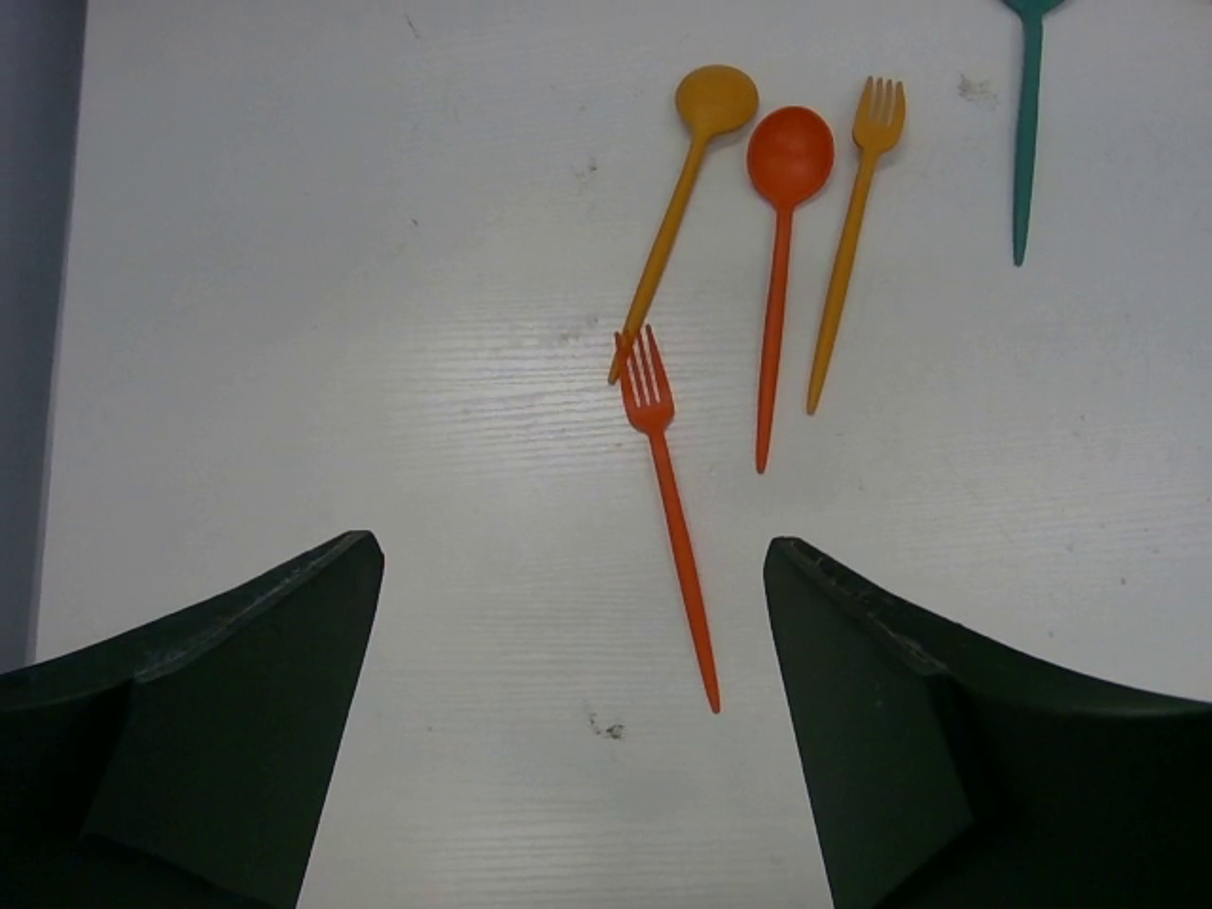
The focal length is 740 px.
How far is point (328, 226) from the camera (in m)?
0.382
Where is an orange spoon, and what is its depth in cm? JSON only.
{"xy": [792, 141], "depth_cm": 35.0}
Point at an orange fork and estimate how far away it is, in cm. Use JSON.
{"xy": [646, 383], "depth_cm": 34.8}
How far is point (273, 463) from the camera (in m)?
0.363
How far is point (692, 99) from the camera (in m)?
0.364
